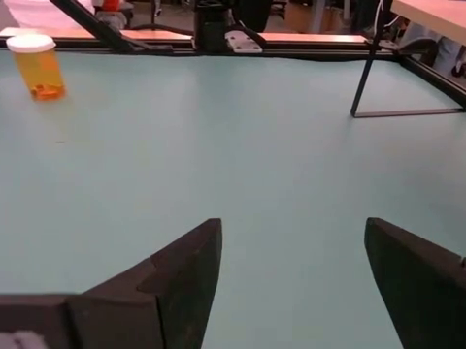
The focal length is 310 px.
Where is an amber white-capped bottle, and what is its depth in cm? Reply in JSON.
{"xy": [38, 66], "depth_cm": 35.9}
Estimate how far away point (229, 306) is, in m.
0.204
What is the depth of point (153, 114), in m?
0.376
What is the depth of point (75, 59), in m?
0.468
